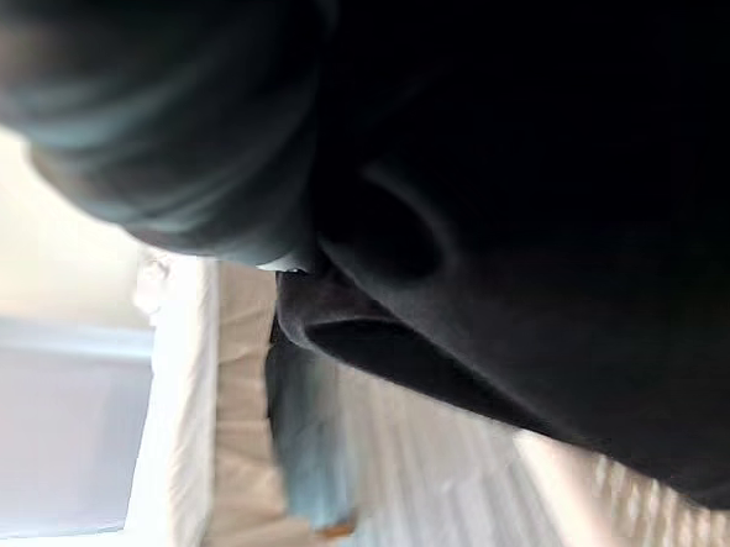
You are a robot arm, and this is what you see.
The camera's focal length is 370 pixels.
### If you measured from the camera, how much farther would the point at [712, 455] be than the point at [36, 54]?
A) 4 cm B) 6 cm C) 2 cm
C

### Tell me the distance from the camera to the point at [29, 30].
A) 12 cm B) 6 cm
B

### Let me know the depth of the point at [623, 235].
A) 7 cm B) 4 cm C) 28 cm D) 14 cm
A

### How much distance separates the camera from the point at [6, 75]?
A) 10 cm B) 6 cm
B

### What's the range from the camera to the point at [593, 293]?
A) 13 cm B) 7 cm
B

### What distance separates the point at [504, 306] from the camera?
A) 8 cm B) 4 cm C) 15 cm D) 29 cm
A

